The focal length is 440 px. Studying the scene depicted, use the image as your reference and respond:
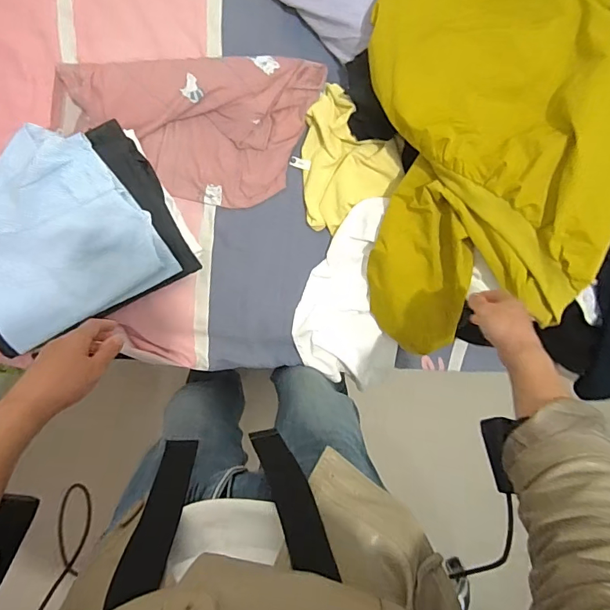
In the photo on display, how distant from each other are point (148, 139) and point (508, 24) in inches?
22.65

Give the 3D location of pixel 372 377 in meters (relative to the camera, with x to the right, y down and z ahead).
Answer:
(0.132, 0.138, 0.865)

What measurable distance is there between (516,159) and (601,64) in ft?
0.471

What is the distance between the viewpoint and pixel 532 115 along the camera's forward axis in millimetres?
567

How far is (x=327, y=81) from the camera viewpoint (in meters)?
0.709

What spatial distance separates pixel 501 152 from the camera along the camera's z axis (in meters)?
0.581

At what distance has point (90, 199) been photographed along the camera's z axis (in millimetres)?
627

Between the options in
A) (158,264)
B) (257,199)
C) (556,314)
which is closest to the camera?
(556,314)

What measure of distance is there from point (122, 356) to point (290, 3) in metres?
0.653

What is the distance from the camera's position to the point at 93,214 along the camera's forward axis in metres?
0.631

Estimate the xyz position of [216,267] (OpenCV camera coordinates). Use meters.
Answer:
(-0.157, -0.069, 0.773)

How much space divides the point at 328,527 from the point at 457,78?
561mm

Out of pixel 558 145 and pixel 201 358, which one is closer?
pixel 558 145

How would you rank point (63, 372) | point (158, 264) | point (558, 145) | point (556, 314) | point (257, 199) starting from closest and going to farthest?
point (63, 372) < point (558, 145) < point (556, 314) < point (158, 264) < point (257, 199)

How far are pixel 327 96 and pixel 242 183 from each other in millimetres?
204

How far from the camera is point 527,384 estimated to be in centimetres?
43.0

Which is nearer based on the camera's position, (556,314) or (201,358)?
(556,314)

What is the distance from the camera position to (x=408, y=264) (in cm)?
69.4

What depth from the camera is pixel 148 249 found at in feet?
2.180

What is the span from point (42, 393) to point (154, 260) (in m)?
0.305

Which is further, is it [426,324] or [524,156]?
[426,324]

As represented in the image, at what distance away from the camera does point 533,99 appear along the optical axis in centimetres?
56.5

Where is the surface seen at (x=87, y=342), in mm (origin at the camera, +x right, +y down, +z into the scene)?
(-226, 37, 462)
